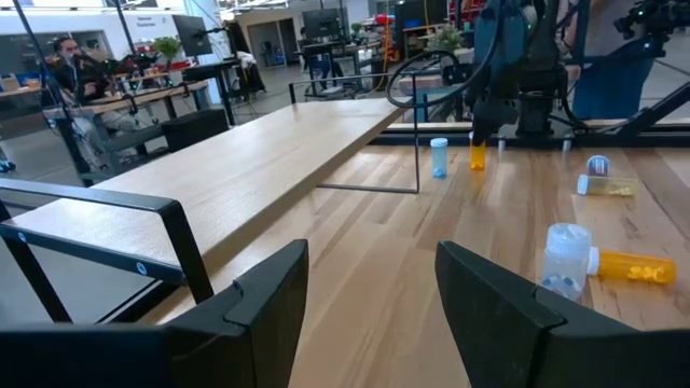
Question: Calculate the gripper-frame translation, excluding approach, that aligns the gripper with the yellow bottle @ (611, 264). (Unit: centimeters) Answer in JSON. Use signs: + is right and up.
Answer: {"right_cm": 23.2, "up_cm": -11.1}

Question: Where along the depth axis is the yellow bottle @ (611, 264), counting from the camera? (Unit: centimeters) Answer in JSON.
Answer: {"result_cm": 31.7}

